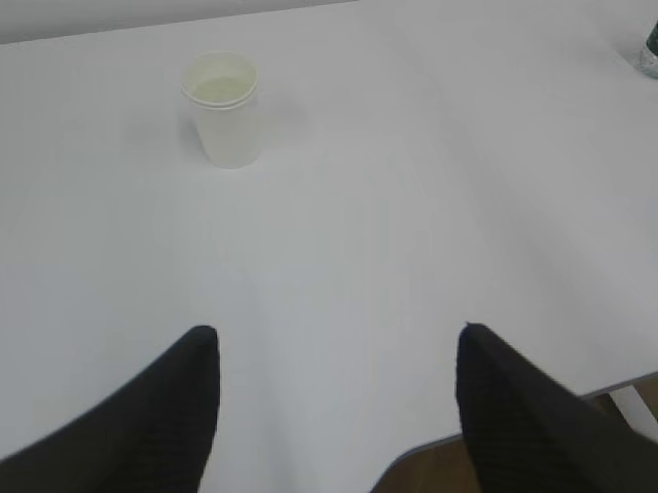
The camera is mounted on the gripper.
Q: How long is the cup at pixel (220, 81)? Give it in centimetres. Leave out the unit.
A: 10.3
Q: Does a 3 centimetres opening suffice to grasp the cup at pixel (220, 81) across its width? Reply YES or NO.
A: NO
